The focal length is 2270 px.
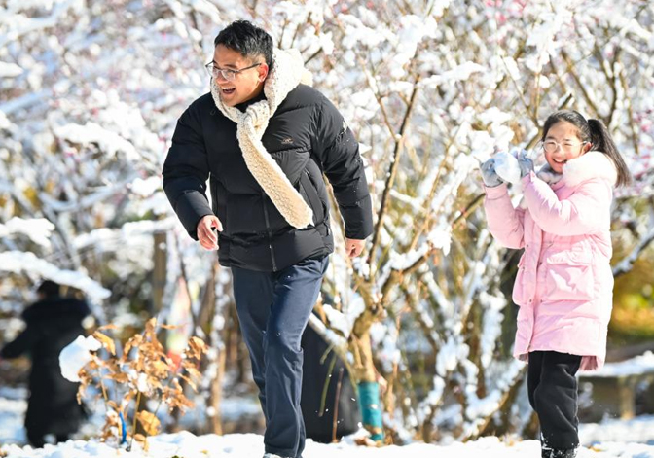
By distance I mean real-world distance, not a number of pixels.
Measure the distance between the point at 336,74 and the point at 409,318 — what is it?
290 inches

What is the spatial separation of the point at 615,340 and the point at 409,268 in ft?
75.8

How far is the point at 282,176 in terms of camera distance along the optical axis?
25.1ft

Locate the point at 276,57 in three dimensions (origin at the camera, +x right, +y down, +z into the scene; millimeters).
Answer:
(-172, -589, 7823)

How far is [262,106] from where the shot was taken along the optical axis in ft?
25.4

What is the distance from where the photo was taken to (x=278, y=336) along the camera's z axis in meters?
7.81

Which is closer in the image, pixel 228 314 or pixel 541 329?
pixel 541 329

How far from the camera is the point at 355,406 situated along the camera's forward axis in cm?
1426

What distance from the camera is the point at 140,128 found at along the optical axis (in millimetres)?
13351

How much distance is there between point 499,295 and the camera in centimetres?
1431

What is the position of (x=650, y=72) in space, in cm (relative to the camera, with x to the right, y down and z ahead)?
(229, -111, 1603)

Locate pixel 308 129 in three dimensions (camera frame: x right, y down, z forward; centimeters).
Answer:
(-7, -35, 804)

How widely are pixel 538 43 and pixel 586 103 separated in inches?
176

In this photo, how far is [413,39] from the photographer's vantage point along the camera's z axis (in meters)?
10.9

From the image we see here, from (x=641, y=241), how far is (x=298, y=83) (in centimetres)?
659

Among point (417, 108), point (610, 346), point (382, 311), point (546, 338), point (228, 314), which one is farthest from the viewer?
point (610, 346)

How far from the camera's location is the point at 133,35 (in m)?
17.7

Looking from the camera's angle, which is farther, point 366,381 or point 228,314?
point 228,314

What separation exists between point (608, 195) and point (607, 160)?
15 cm

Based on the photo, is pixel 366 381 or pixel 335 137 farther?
pixel 366 381

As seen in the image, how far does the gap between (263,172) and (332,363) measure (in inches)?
181

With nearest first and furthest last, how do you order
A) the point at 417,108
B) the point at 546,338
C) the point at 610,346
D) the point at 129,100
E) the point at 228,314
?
the point at 546,338 < the point at 417,108 < the point at 129,100 < the point at 228,314 < the point at 610,346

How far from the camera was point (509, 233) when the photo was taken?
326 inches
